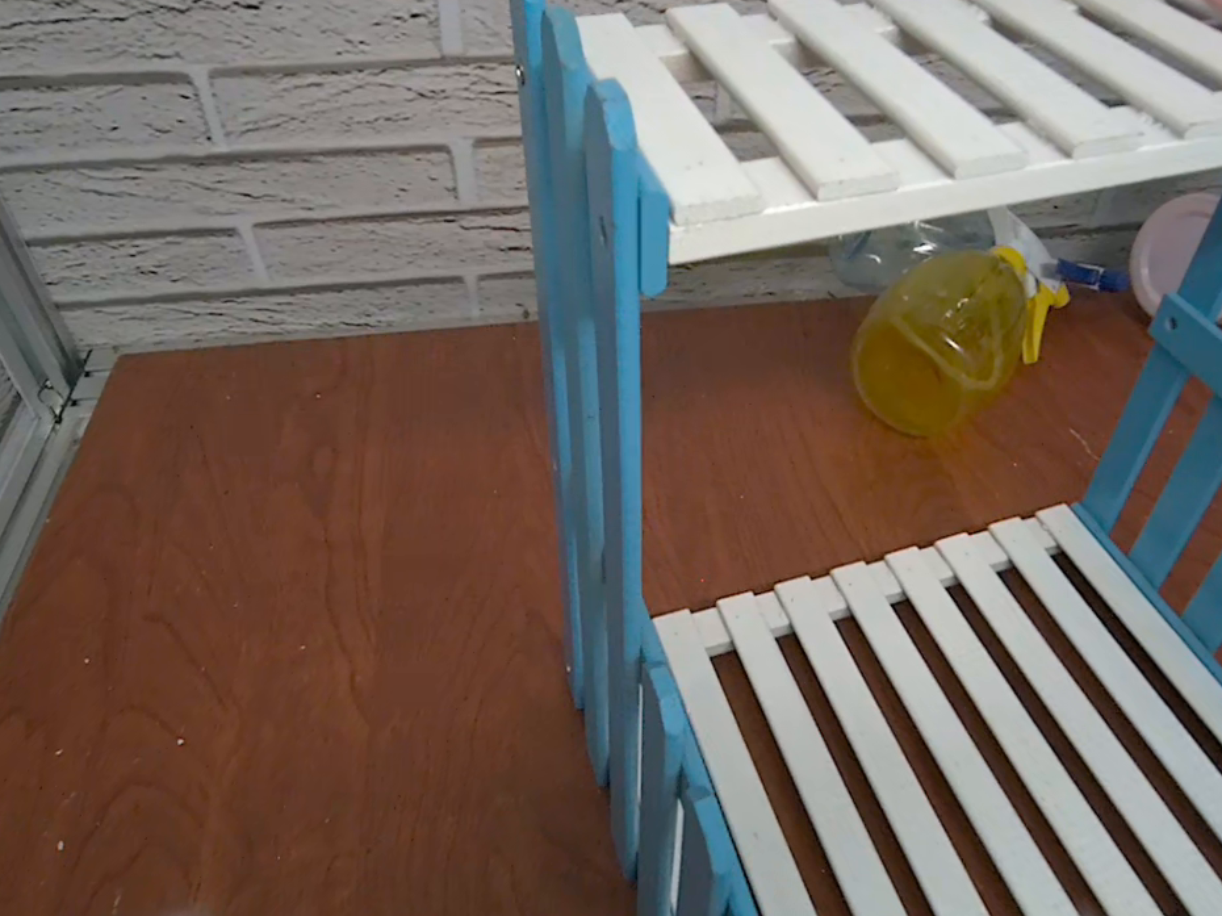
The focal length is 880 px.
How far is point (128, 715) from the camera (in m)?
0.409
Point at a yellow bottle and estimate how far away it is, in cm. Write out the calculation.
Location: (948, 333)
Opposite edges: (871, 411), (1024, 263)
Size in pixels = sqrt((1024 - 871)^2 + (411 - 263)^2) = 213 px
Actual size ≈ 13.2 cm
Depth = focal length * actual size / size in pixels = 880 * 13.2 / 213 = 54.5 cm
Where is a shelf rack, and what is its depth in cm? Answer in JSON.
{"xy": [1167, 80], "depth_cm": 21.8}
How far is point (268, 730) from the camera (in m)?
0.404
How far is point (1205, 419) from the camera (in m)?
0.397
